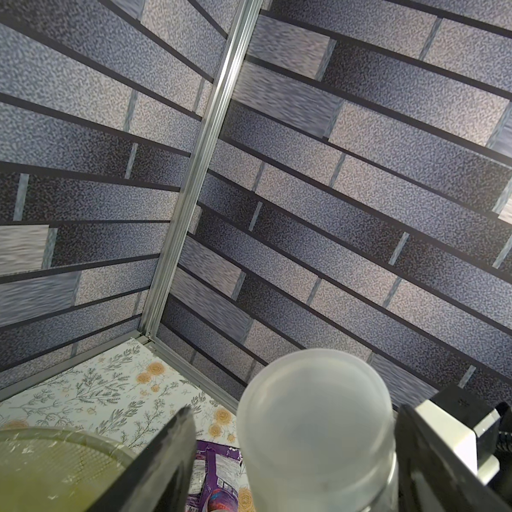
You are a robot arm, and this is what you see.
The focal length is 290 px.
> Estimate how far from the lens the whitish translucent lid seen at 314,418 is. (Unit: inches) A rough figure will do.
Approx. 4 inches
